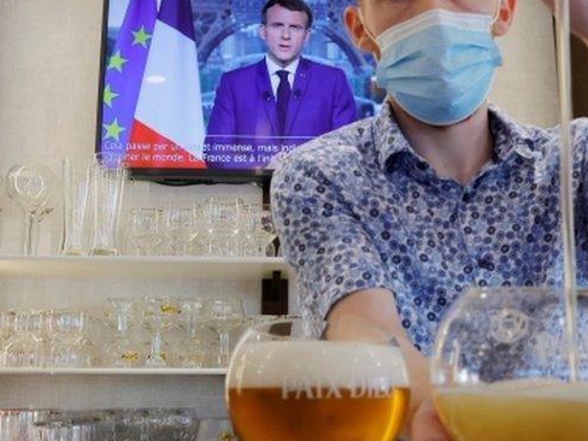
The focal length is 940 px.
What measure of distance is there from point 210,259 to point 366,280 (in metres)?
1.88

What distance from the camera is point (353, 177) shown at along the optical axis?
1203mm

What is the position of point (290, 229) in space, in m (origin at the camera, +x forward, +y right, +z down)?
(1.16, 0.00, 0.01)

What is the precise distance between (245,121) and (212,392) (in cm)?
94

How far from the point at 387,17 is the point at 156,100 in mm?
2078

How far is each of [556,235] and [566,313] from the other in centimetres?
69

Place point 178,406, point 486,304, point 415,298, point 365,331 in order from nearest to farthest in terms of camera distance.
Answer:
point 486,304, point 365,331, point 415,298, point 178,406

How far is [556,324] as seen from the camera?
0.52 m

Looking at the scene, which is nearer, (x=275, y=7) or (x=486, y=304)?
(x=486, y=304)

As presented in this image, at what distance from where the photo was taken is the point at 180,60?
337 centimetres

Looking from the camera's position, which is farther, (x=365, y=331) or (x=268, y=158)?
(x=268, y=158)

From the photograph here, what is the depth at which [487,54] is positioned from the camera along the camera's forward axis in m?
1.38

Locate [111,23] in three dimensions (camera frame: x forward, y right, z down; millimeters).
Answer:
(3384, -658, -711)

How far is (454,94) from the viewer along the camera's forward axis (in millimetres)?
1339

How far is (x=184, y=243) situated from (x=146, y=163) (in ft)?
1.36

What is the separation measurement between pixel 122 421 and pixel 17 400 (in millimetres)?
630

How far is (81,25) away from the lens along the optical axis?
3.56 m

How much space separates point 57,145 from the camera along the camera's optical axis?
343cm

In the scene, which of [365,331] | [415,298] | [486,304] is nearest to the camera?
[486,304]

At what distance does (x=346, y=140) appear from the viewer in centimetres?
132

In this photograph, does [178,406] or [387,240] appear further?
[178,406]

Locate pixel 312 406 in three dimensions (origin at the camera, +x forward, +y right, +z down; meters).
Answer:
(0.59, 0.01, 0.12)

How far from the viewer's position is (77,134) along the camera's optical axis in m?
3.44
